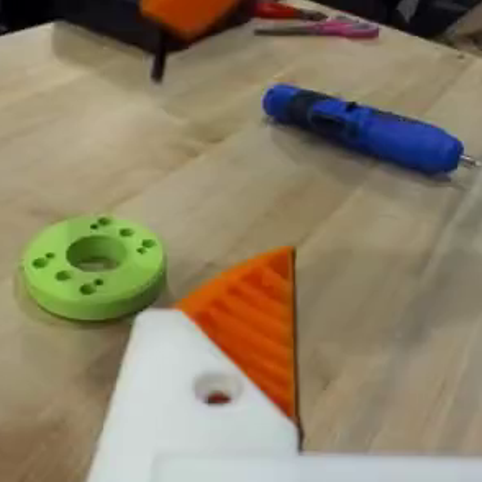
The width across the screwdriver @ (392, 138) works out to 0.04 metres.
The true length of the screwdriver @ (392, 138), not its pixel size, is 0.23 metres.
